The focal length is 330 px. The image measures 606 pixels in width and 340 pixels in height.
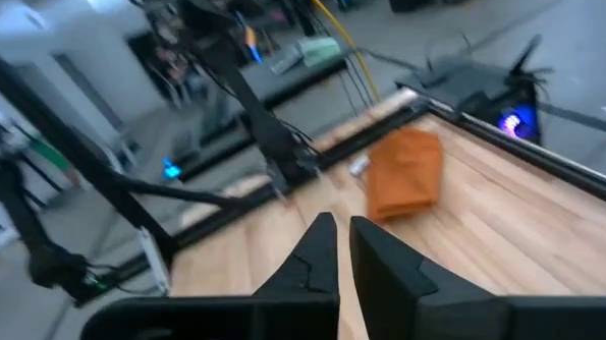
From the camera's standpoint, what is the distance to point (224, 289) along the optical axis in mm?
638

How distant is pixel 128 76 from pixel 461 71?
185.03 inches

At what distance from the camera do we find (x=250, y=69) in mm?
1344

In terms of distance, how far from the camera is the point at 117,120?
481.1 centimetres

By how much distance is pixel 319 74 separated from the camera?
1030 millimetres

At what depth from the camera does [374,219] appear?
58.4 centimetres

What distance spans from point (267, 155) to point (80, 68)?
4860mm

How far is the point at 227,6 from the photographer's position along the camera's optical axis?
0.433 m

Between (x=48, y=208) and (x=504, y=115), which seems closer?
(x=504, y=115)

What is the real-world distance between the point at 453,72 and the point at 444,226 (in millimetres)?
971

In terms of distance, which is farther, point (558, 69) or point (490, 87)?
point (558, 69)

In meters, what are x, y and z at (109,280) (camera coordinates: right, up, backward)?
(-0.485, -0.277, -0.820)

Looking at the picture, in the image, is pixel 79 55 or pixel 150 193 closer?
pixel 150 193

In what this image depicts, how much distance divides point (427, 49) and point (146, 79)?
3.822 meters

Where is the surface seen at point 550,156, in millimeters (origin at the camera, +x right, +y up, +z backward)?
(398, 22, -522)

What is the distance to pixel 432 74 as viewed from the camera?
1.353 m

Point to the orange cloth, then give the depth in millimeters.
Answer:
(404, 175), 627 millimeters

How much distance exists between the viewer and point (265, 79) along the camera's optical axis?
3.777 feet
